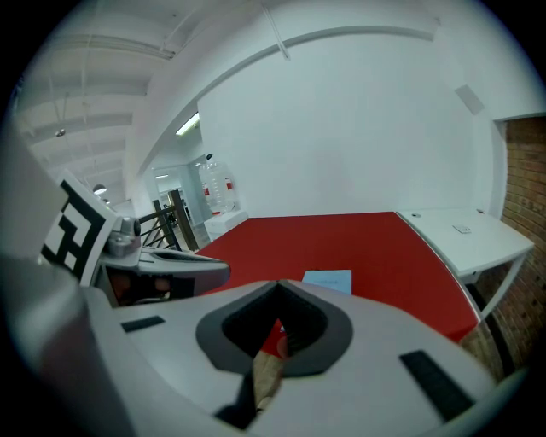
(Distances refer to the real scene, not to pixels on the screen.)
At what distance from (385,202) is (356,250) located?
20.45 inches

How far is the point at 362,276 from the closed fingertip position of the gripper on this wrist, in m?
0.401

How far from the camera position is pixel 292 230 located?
0.785m

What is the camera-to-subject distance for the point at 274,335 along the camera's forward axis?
27.4 cm

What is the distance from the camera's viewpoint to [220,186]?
40.35 inches

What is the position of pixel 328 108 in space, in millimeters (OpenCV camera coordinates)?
(338, -700, 659)

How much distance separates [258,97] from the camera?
0.796 m

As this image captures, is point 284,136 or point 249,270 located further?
point 284,136

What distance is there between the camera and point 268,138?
0.889 m

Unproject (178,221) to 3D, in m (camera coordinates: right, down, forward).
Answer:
(-1.824, 0.087, 2.098)

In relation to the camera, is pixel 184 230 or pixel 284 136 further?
pixel 184 230

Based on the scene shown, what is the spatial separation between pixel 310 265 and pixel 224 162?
1.126 m

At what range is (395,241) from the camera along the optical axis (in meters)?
0.448

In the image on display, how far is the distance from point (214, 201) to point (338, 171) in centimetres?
99.3

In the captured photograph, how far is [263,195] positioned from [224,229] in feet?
1.376

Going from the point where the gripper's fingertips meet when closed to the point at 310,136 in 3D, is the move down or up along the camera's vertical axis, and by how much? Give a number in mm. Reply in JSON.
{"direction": "up", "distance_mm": 589}

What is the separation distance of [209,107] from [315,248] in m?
1.555

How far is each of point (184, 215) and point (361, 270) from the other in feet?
8.784

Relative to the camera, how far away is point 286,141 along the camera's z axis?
0.846 m

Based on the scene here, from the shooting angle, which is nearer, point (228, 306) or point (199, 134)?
point (228, 306)

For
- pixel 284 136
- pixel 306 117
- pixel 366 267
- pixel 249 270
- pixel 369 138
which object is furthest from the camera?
pixel 284 136

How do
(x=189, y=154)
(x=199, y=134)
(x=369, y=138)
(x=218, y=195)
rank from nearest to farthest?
(x=369, y=138) < (x=218, y=195) < (x=199, y=134) < (x=189, y=154)

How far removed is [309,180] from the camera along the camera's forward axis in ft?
2.895

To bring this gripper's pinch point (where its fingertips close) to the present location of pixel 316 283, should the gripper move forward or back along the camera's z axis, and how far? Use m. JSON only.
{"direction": "forward", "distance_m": 0.252}

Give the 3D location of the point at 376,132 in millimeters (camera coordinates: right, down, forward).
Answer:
(624, -521, 594)

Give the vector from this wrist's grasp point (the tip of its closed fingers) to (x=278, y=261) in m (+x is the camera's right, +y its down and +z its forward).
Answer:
(0.019, 0.137, 0.424)

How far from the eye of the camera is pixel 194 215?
16.092 feet
